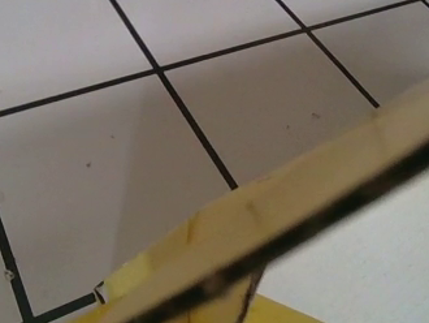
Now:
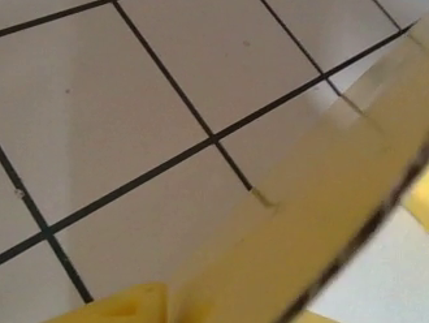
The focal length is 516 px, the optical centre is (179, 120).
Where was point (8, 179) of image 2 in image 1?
[0, 258]
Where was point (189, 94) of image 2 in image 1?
[234, 172]
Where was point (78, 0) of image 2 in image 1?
[120, 72]
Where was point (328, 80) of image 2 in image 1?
hidden
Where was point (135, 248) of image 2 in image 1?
out of view
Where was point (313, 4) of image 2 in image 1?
[410, 71]
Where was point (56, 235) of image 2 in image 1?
out of view
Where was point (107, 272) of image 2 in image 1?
out of view
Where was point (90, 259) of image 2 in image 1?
out of view
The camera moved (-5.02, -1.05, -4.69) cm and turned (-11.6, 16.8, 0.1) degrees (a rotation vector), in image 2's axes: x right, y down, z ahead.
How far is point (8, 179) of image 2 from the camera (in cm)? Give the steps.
Same point in image 1: (0, 258)
Lens distortion: small
Corrected for the turn = (0, 258) rotated by (11.6, -16.8, -0.1) degrees = (-184, 163)
Shift in x = -184 − 8 = -192 px
Pixels from centre = -184 − 179 = -363 px
Depth = (focal length × move right − pixels from centre × move ahead) / shift = (516 × (-5.02) − (-363) × (-4.69)) / (-192) = (-2590.32 − 1702.47) / (-192) = -4292.79 / (-192) = 22.4 cm
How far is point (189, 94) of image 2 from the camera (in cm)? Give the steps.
Same point in image 1: (234, 172)
Lens distortion: small
Corrected for the turn = (234, 172) rotated by (11.6, -16.8, -0.1) degrees = (81, 66)
Shift in x = 81 − 189 = -108 px
Pixels from centre = 81 − 179 = -98 px
Depth = (focal length × move right − pixels from centre × move ahead) / shift = (516 × (-5.02) − (-98) × (-4.69)) / (-108) = (-2590.32 − 459.62) / (-108) = -3049.94 / (-108) = 28.2 cm
